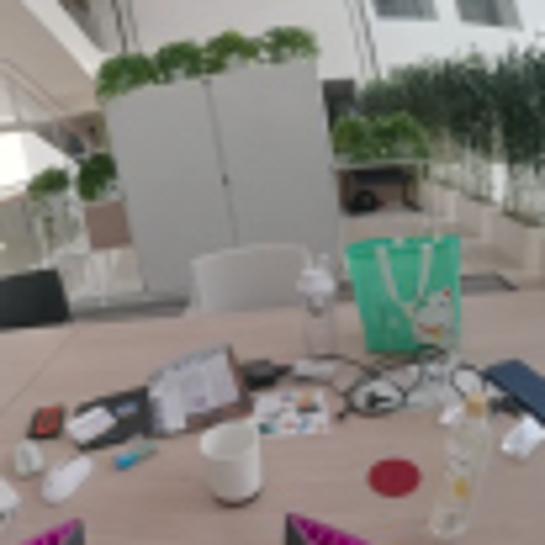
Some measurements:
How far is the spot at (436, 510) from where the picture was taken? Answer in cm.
56.2
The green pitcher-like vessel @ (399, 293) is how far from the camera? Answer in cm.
104.2
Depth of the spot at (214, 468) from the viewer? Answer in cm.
64.4
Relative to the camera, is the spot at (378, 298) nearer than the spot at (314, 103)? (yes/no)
Yes
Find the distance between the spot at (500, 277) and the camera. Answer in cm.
328.8
